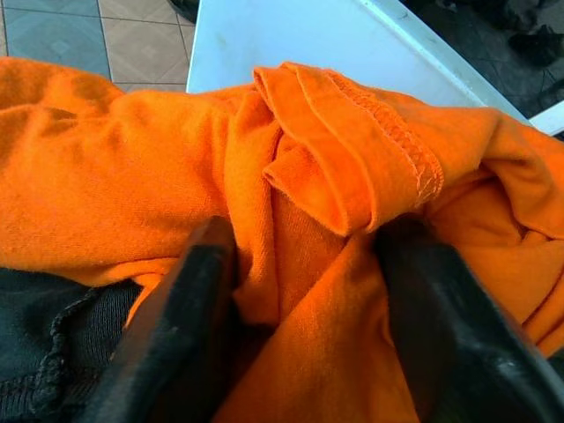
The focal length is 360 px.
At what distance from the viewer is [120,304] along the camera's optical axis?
0.110 meters

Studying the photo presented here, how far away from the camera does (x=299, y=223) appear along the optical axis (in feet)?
0.278

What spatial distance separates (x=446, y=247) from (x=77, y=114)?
0.395 feet

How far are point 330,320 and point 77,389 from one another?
0.075 meters

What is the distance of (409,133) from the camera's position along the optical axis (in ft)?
0.242

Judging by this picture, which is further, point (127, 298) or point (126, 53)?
point (126, 53)

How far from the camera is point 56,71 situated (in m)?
0.137

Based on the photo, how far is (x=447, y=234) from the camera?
0.305 feet

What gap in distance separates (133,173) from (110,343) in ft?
0.167

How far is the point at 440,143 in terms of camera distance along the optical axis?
0.072 meters

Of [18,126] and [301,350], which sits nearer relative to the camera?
[301,350]

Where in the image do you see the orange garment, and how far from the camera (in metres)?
(132, 167), 0.101 metres

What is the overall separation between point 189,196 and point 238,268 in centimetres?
2.7

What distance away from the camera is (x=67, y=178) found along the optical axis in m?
0.099

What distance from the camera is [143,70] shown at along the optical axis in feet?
2.413

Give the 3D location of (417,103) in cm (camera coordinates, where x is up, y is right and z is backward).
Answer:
(2.6, 3.4, -9.0)

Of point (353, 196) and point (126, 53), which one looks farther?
point (126, 53)

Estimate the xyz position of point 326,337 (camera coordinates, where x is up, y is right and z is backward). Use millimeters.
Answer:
(-27, 9, -74)
